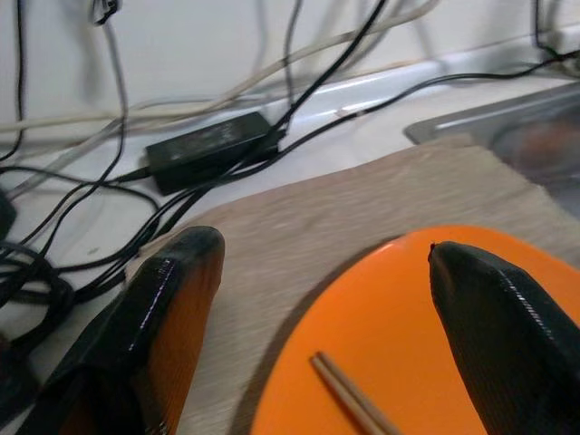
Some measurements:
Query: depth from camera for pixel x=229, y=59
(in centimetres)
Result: 37.5 centimetres.
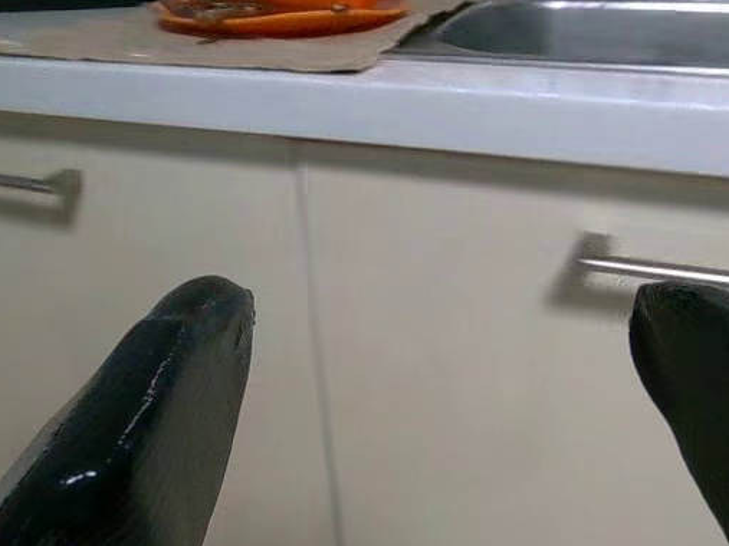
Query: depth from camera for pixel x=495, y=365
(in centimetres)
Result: 41.2 centimetres.
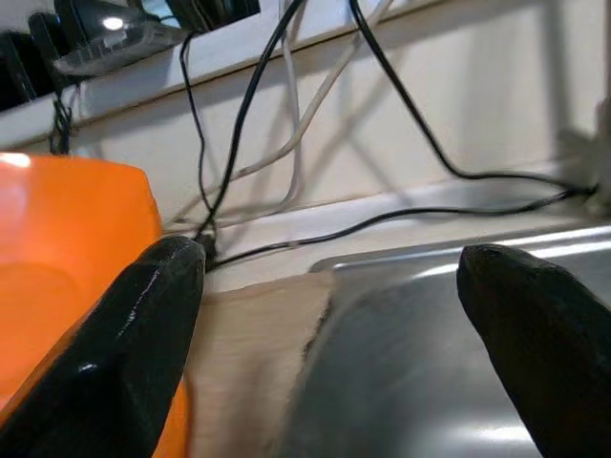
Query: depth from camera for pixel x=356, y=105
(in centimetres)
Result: 39.3 centimetres.
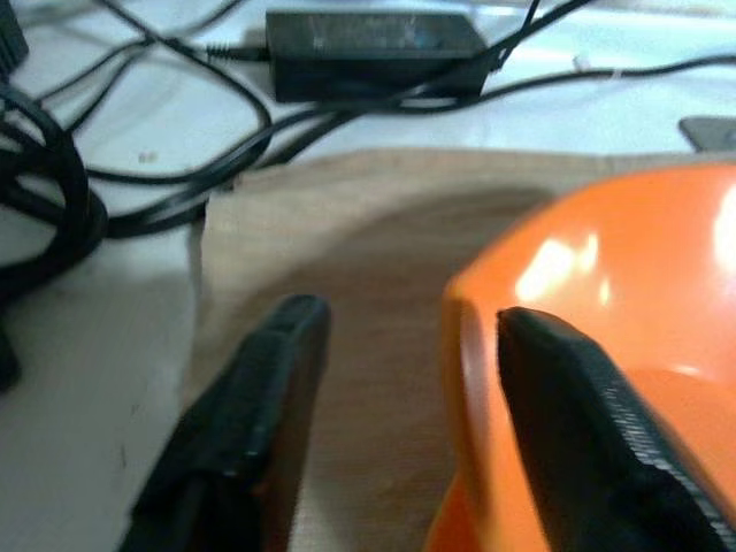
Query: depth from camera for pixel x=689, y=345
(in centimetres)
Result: 17.0 centimetres.
